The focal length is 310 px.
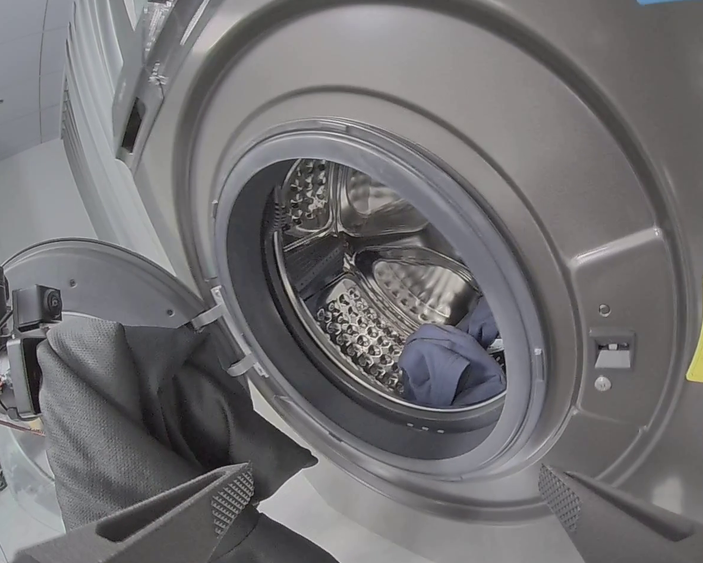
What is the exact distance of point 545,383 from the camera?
13.4 centimetres

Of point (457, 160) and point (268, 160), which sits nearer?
point (457, 160)

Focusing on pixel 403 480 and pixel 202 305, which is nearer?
pixel 403 480

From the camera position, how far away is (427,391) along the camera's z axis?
34.3 centimetres

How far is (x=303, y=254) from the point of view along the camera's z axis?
20.91 inches

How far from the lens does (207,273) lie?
0.362 meters

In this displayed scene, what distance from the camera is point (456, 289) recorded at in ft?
1.756

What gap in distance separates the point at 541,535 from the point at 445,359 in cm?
20.6

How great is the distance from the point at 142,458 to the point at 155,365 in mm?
55

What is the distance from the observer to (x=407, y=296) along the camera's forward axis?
596mm

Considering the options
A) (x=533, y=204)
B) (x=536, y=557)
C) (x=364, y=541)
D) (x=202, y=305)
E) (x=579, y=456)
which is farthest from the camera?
(x=364, y=541)

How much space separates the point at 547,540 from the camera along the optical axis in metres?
0.186

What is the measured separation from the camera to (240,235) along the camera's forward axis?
29.7 cm

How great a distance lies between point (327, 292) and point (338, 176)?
21.4cm

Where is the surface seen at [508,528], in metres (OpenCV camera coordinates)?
(0.143, 0.232, 0.211)

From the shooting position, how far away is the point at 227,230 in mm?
275

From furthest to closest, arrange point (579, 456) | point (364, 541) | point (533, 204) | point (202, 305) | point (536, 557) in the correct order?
point (364, 541) → point (202, 305) → point (536, 557) → point (579, 456) → point (533, 204)

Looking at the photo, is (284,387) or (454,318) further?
(454,318)

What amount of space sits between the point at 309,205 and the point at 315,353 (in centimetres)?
27.8

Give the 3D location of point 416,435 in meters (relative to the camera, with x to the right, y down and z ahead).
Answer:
(0.068, 0.168, 0.305)

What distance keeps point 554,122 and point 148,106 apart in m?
0.346

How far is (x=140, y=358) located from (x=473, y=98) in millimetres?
221

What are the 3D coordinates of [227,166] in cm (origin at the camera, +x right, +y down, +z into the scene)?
(-10.0, -9.3, 23.7)
